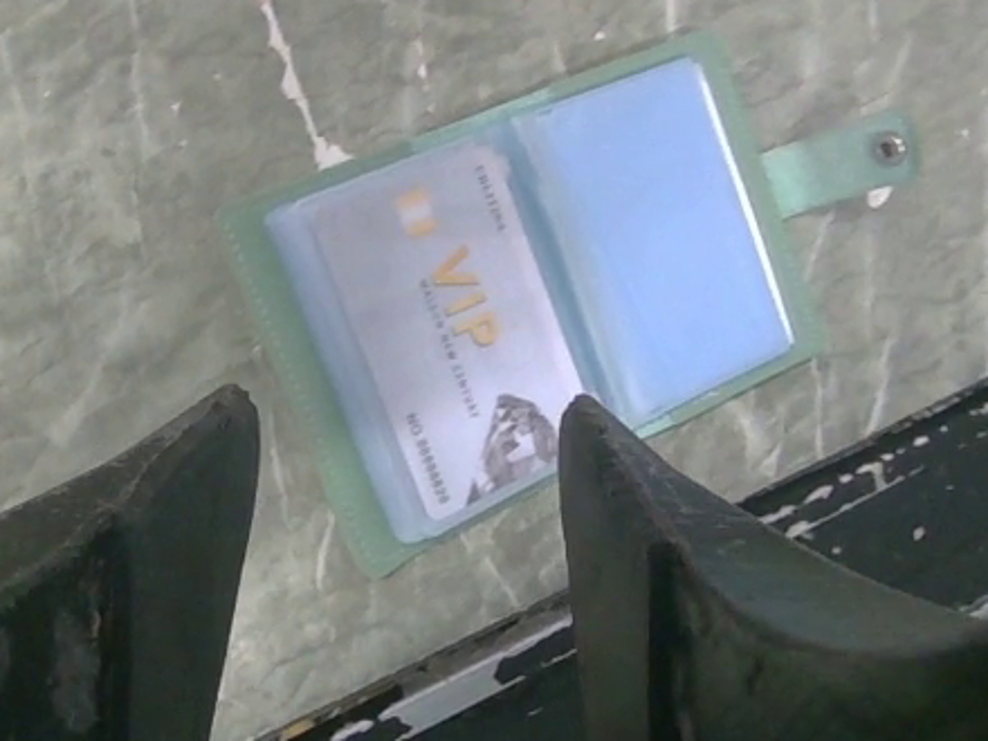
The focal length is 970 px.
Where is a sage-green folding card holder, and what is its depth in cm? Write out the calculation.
Position in the image: (531, 261)
Edges: (530, 95), (665, 427)
Span in pixels = sqrt((665 - 530)**2 + (427 - 95)**2) = 358 px
True span ~ 10.3 cm
Distance = focal length * true span / span in pixels = 970 * 10.3 / 358 = 27.9 cm
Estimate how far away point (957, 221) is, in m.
0.33
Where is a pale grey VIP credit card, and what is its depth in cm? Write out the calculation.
Position in the image: (418, 232)
Edges: (396, 163), (521, 481)
Span in pixels = sqrt((521 - 396)**2 + (481 - 163)**2) = 342 px
True span ~ 9.0 cm
Distance = focal length * true span / span in pixels = 970 * 9.0 / 342 = 25.5 cm
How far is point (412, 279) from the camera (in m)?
0.25
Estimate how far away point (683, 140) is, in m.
0.28
